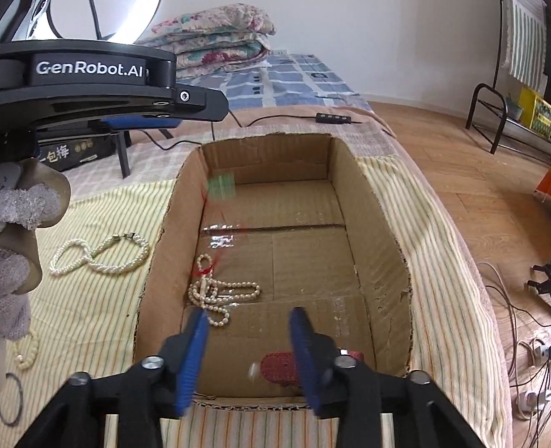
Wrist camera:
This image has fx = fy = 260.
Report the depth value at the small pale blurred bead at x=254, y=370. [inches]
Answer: about 6.5 in
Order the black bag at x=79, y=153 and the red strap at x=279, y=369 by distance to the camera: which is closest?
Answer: the red strap
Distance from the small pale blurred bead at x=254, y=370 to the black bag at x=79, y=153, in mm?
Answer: about 555 mm
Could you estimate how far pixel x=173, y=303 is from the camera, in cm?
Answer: about 18.4 cm
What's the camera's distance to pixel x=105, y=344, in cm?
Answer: about 17.9 cm
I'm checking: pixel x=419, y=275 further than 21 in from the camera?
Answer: nope
